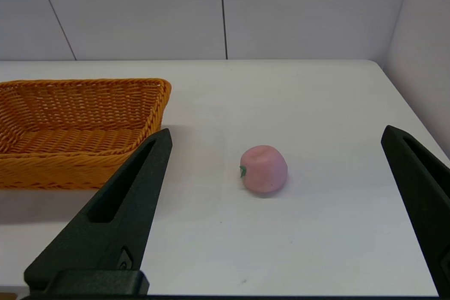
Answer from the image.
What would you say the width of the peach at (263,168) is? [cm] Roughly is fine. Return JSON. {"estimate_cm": 6}
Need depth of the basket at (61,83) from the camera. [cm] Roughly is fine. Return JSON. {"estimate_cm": 42}
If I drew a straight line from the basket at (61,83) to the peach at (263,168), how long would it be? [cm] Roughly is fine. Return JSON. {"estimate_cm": 34}
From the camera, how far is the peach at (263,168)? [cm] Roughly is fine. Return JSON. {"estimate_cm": 33}
